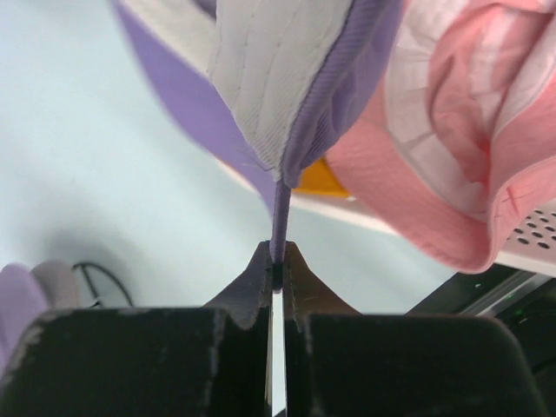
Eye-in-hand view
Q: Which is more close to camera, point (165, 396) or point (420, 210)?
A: Point (165, 396)
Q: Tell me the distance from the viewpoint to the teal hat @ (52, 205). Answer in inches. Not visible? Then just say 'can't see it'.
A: can't see it
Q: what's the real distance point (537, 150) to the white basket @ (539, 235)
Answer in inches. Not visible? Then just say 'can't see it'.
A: 2.3 inches
